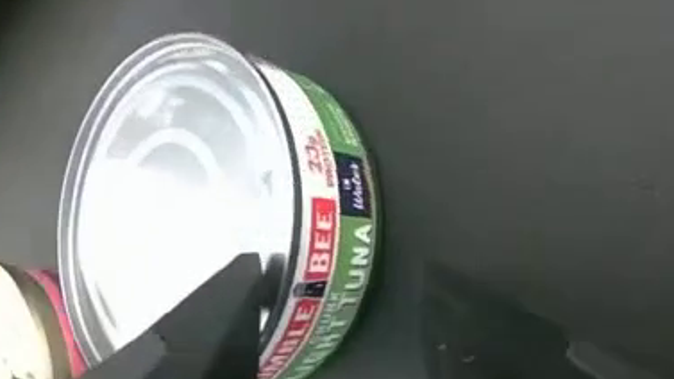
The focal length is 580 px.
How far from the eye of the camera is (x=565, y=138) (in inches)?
4.18

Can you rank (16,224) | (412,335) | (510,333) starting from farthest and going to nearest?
(16,224), (412,335), (510,333)

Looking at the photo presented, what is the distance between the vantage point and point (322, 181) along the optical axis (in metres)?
0.11

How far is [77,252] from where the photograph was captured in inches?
5.32

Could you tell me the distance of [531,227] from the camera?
0.11 metres

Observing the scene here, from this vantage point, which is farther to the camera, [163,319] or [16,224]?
[16,224]

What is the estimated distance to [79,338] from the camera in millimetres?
129

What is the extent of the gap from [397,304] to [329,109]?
4.3 centimetres

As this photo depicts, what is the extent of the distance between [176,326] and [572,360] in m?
0.05

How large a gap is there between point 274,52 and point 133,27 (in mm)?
72

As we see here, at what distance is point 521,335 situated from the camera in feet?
0.25

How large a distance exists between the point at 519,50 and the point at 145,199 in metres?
0.08

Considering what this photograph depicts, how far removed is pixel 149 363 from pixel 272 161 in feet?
0.17

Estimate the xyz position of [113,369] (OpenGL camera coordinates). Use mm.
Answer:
(-25, -20, -62)

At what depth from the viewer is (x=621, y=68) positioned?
10.2 cm

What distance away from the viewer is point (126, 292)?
0.12 meters

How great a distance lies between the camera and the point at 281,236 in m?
0.10

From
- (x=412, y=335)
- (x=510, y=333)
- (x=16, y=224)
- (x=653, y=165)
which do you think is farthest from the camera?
(x=16, y=224)

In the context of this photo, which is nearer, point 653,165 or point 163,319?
point 163,319

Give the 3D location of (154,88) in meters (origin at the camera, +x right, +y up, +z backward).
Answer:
(-0.041, 0.023, -0.127)

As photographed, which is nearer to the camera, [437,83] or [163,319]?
[163,319]

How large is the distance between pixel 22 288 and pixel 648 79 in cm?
14.1

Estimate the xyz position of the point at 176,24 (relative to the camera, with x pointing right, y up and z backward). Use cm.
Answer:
(-5.1, 5.3, -18.1)
